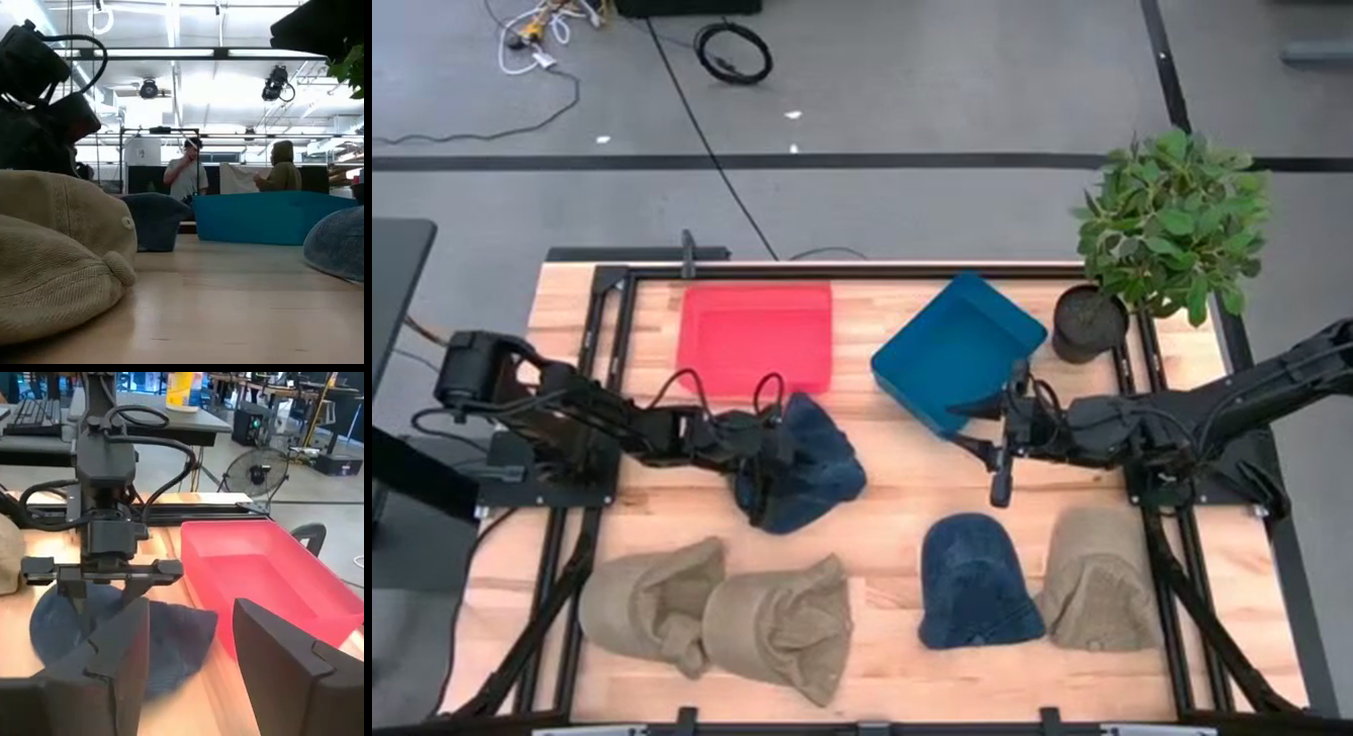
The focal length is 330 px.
From the lens, the hat near [166, 637] is about 40 cm away.
Going straight from the surface at [95, 666] to the surface at [272, 701] covers 4 cm.
The camera's distance to the surface at [128, 638] comes out to 7 cm.
Of the pair the surface at [189, 672] and the surface at [208, 434], the one farther out is the surface at [208, 434].
